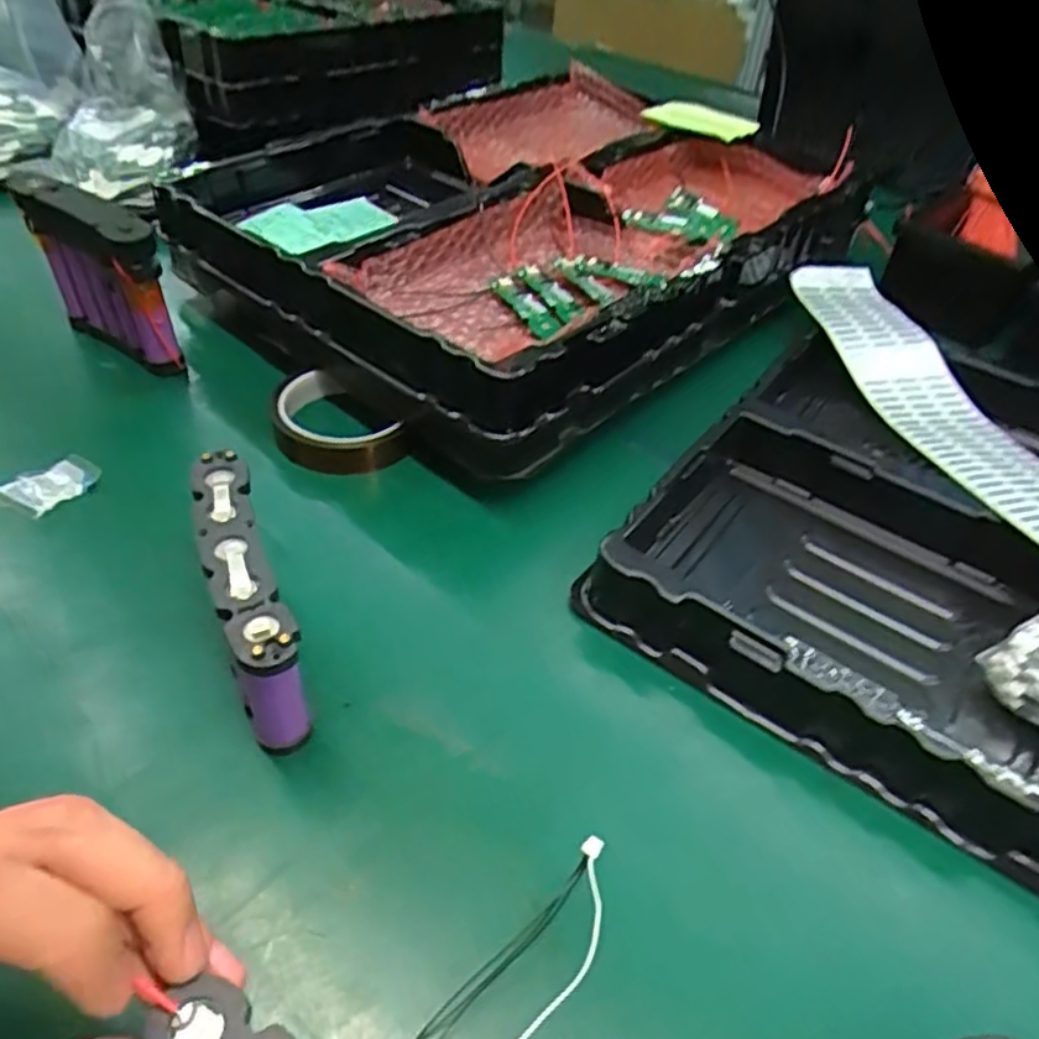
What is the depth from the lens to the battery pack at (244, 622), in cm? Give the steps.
Edges: (205, 453), (296, 748)
True span across the view ≈ 13.5 cm
Span in pixels = √((296 - 205)² + (748 - 453)²) = 309 px
Focal length ≈ 770 px
Distance from the camera = focal length × true span / span in pixels = 770 × 13.5 / 309 = 33.6 cm
